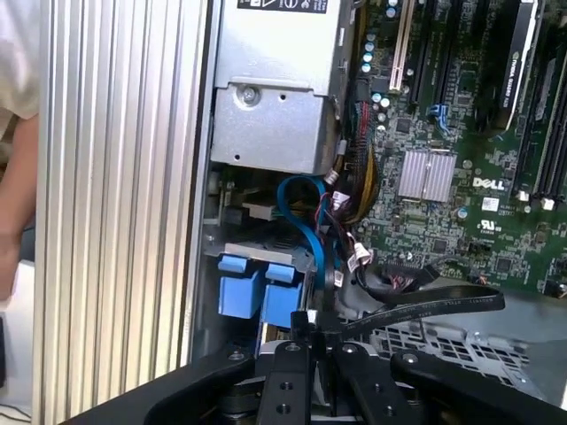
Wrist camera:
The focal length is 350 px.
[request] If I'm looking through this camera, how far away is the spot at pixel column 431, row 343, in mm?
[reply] 328mm.
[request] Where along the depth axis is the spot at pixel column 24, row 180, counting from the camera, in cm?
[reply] 54cm.
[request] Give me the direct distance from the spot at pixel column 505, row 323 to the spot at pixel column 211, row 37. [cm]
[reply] 36cm.
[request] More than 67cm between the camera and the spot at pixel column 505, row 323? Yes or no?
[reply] No.
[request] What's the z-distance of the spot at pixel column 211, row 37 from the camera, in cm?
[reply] 19cm.
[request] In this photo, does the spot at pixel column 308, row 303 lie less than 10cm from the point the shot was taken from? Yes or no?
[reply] No.
